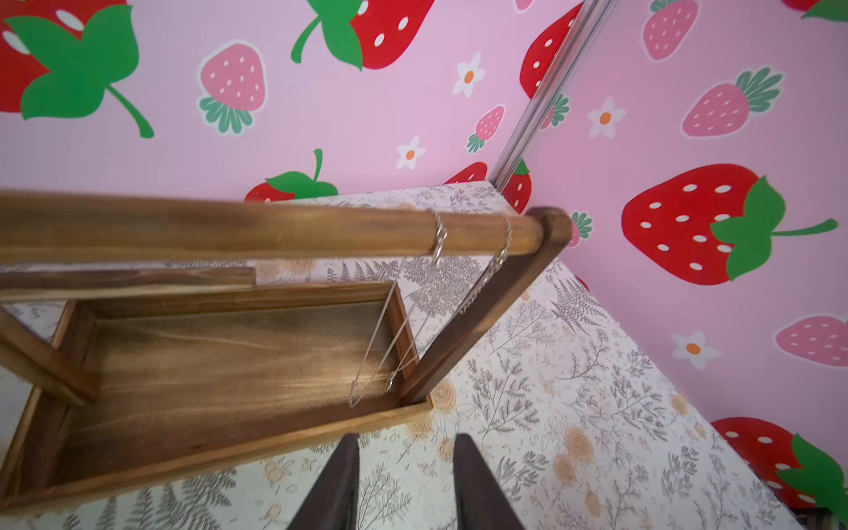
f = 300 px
### Say someone nudges the brown wooden jewelry display stand at column 192, row 372 straight away from the middle of the picture. Would it slide left or right?
Left.

### Should someone who says the top bar at column 190, row 238 appears right of the gripper in the wrist camera view be corrected?
Yes.

